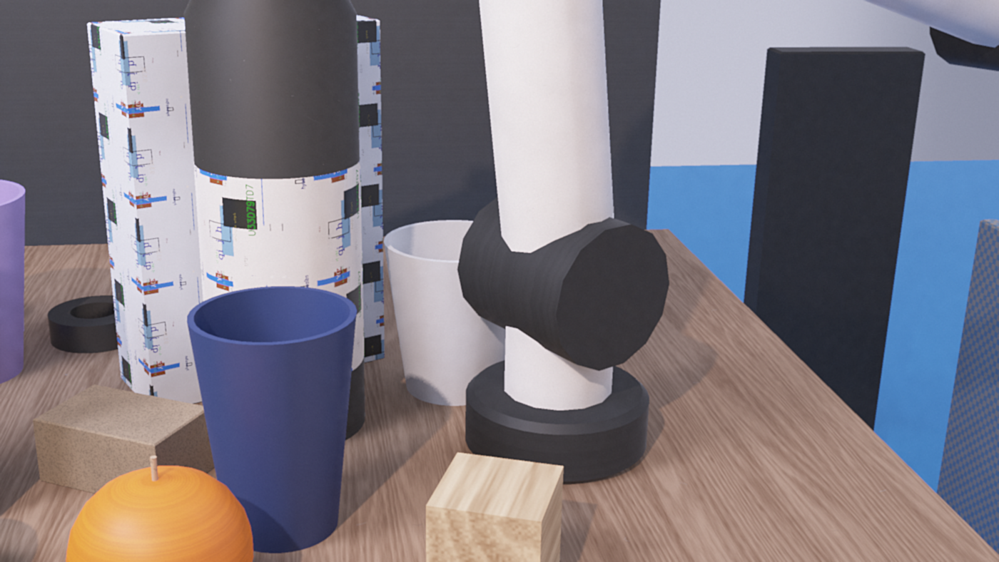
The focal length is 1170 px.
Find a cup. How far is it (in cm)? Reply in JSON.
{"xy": [277, 405], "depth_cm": 51.3}
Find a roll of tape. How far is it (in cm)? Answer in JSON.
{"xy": [84, 325], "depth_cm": 76.3}
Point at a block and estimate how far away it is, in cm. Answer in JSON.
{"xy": [495, 511], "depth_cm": 48.9}
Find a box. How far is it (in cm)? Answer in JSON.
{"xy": [118, 437], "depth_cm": 57.7}
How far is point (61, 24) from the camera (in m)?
1.032
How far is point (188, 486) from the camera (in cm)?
47.1
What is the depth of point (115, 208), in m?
0.675
